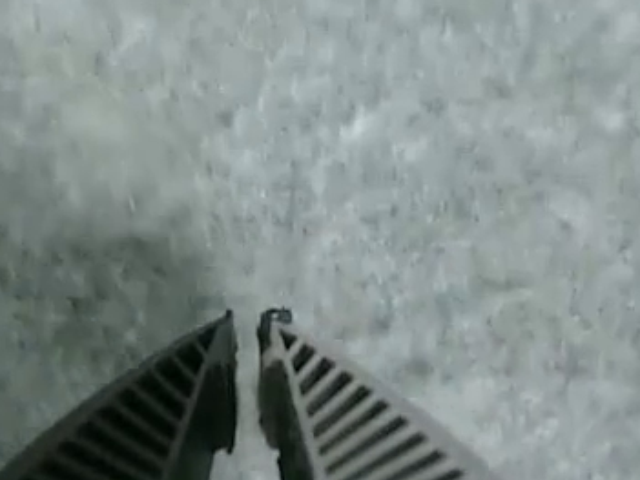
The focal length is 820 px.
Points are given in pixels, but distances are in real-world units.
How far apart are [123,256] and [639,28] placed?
12.6cm

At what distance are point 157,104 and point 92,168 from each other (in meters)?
0.021

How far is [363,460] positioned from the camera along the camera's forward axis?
96mm

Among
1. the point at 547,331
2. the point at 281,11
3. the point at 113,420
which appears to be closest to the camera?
the point at 113,420

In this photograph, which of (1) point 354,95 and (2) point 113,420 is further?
(1) point 354,95

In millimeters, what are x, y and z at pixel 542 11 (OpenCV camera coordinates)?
(51, -52, 190)

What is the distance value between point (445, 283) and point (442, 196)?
0.063ft

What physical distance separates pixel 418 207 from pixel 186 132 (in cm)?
5.5

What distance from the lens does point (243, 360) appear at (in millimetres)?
171

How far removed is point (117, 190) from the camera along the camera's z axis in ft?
0.598

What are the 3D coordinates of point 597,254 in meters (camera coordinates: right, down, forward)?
(0.057, 0.003, 0.174)

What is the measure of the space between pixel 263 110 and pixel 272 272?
3.8 cm

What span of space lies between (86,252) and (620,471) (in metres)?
0.117

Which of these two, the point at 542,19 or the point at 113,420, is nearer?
the point at 113,420

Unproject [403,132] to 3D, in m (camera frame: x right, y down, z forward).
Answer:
(0.019, -0.024, 0.183)

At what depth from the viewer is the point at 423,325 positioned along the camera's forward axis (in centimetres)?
17.1

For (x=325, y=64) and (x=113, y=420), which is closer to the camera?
(x=113, y=420)

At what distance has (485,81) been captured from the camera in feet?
0.609

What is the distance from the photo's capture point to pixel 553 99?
0.184 m

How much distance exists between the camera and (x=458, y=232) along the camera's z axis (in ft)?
0.578

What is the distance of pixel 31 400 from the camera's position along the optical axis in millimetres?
170

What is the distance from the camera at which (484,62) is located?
0.613 feet

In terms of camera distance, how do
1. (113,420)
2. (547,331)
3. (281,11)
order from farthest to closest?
(281,11)
(547,331)
(113,420)
